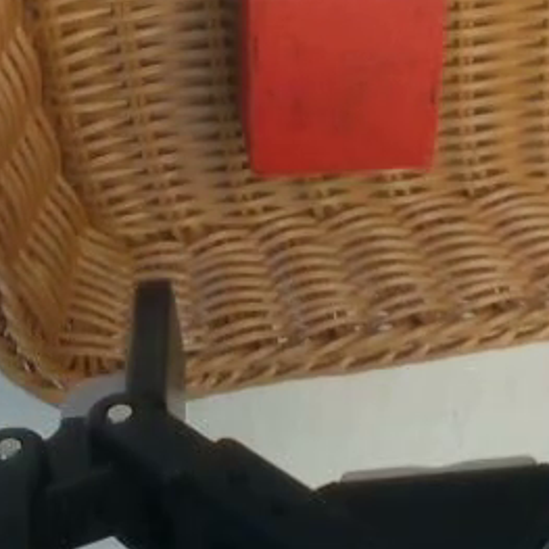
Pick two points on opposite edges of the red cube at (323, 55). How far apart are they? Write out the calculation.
Real span ≈ 5.2 cm
Edge pixels: (241, 55), (443, 55)
Apparent span = 443 - 241 = 202 px
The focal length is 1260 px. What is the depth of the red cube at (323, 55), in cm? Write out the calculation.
Depth = focal length · real span / apparent span = 1260 · 5.2 / 202 = 32.4 cm
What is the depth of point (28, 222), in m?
0.375
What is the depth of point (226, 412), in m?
0.466
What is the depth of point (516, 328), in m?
0.379
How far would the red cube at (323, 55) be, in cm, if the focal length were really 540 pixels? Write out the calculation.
Depth = focal length · real span / apparent span = 540 · 5.2 / 202 = 13.9 cm
